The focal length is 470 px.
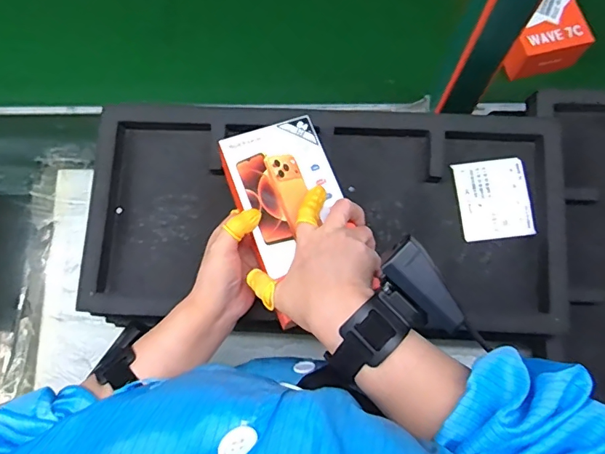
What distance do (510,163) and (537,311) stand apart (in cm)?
15.6

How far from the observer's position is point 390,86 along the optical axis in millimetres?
662

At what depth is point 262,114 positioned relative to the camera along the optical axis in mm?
504

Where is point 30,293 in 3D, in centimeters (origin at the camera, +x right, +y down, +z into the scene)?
(-34.9, 8.5, 60.8)

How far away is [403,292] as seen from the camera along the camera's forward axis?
337 mm

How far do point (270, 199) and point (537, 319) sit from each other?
0.282m

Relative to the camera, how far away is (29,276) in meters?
0.614

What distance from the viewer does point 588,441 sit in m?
0.262

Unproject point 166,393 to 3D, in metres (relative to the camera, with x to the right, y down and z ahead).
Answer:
(-0.078, 0.096, 0.273)

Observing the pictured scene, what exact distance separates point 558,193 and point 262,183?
304mm

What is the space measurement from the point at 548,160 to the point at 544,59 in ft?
0.661

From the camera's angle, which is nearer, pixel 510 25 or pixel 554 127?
pixel 510 25

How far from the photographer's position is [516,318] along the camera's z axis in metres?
0.463

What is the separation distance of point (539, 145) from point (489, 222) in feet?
0.316

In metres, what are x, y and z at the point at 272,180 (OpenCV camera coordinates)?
(-0.028, -0.043, 0.439)

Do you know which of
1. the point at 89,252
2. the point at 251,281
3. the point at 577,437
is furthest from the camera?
the point at 89,252

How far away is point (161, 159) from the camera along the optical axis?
51.0 cm

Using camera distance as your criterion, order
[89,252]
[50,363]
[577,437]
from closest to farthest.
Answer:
[577,437] < [89,252] < [50,363]

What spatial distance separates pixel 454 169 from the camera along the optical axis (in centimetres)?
50.8

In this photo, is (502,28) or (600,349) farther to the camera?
(600,349)

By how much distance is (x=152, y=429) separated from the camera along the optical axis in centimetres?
24.1

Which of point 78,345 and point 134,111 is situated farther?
point 78,345

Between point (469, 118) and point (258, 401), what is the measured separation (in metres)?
0.373
